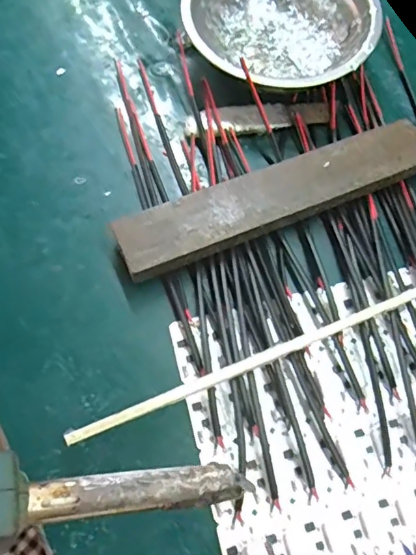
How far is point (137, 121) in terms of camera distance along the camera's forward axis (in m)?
0.343

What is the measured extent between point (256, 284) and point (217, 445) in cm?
9.2

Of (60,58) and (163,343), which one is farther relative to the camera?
(60,58)

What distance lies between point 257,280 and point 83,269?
10.2 cm

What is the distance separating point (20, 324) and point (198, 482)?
0.141 metres

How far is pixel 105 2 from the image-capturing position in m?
0.386

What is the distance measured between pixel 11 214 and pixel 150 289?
9.7 cm

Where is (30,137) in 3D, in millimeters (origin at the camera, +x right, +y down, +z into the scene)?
(-114, -90, 340)

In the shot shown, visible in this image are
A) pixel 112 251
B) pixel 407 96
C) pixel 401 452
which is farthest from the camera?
pixel 407 96

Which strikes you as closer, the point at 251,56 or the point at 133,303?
the point at 133,303

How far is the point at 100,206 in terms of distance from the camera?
1.051 ft

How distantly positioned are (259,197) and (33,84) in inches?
7.03

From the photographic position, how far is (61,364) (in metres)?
0.286

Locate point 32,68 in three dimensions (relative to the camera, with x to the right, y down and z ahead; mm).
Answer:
(-121, -144, 363)

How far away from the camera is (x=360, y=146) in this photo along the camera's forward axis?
0.319 metres

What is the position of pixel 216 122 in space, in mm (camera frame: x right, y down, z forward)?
(6, -100, 338)

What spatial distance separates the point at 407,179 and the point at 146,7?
0.747ft

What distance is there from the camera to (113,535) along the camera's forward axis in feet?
0.837

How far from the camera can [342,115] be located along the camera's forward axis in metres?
0.349

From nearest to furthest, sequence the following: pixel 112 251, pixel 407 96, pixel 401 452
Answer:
pixel 401 452
pixel 112 251
pixel 407 96

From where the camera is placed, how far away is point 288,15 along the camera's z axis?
38.4 cm

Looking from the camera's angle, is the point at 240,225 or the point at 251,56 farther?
the point at 251,56

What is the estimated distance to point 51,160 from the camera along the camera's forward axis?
0.336 meters
